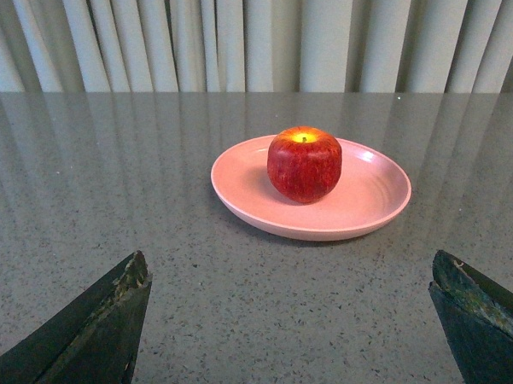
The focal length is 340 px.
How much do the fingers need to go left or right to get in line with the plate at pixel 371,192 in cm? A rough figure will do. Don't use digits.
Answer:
Right by eleven centimetres.
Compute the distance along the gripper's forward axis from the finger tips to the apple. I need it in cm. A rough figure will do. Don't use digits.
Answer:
Nineteen centimetres.
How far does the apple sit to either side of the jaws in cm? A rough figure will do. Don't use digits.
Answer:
Right by four centimetres.
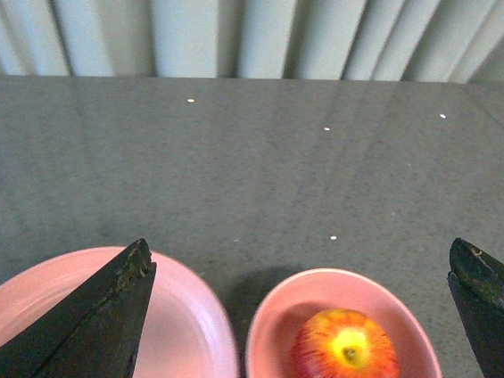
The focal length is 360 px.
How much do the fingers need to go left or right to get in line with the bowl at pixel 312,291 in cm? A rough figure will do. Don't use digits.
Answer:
Right by three centimetres.
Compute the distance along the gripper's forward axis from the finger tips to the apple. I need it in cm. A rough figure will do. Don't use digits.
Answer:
Seven centimetres.
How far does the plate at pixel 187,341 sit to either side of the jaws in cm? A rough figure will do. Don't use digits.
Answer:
Left by seven centimetres.
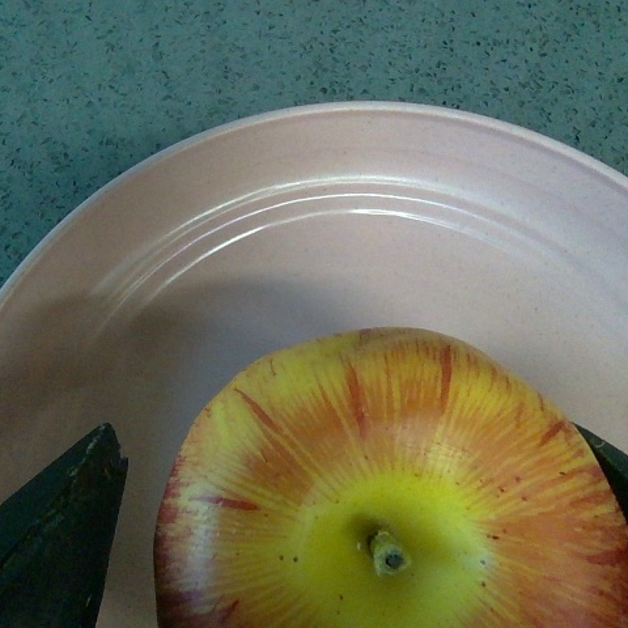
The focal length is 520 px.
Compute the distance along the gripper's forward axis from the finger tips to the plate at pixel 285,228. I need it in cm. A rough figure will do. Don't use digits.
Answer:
Six centimetres.
